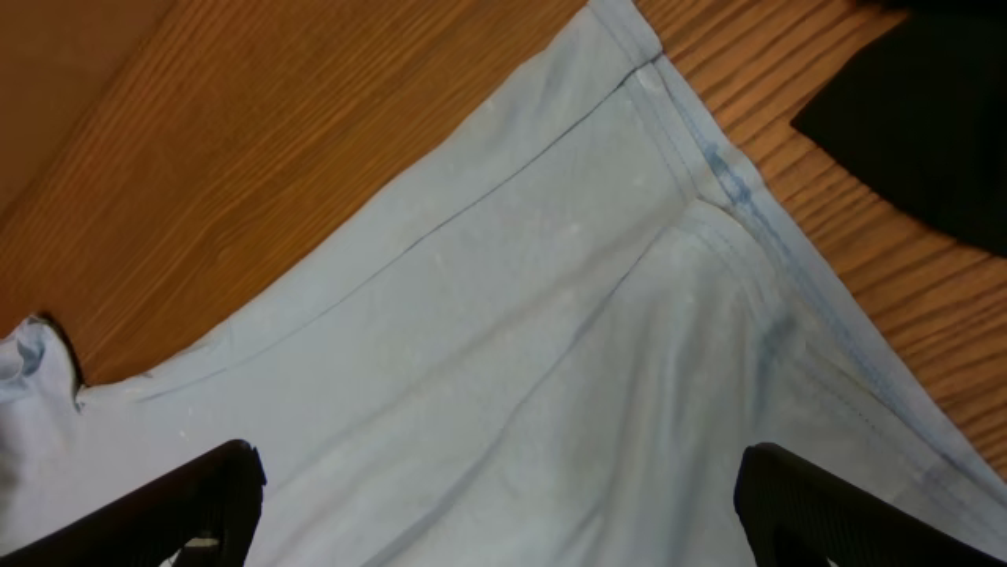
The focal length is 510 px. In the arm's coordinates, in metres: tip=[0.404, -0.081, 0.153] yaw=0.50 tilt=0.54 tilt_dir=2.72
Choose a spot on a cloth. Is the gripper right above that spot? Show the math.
Cloth: pixel (571, 322)
Where the gripper would land: (613, 354)
Error right in the image ≈ -0.021 m
Error up in the image ≈ 0.015 m
Image right, in the arm's axes = (cos(yaw), sin(yaw)) = (cos(0.50), sin(0.50)) = (0.878, 0.479)
Image up, in the arm's axes = (-sin(yaw), cos(yaw)) = (-0.479, 0.878)
Move = error right · image right + error up · image up = -0.021 · (0.878, 0.479) + 0.015 · (-0.479, 0.878) = (-0.026, 0.003) m
Goal = tip + move = (0.404, -0.081) + (-0.026, 0.003) = (0.378, -0.078) m
Distance to move = √((-0.026)² + 0.003²) = 0.026 m
Lined up (within 0.02 m)? 0.026 ≥ 0.02, so no
